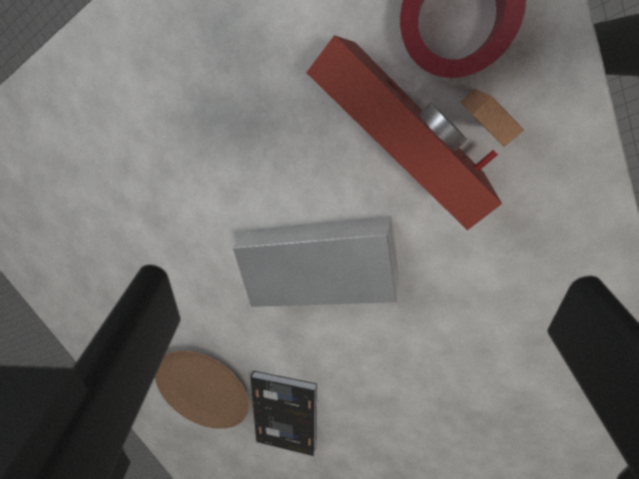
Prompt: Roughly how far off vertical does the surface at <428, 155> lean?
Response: 90°.

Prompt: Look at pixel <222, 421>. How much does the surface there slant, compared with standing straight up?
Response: 59°.

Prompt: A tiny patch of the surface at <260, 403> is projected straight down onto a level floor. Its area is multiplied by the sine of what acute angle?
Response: 90°.

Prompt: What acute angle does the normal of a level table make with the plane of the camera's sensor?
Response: 61°.

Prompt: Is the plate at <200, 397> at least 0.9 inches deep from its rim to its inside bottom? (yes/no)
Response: No.

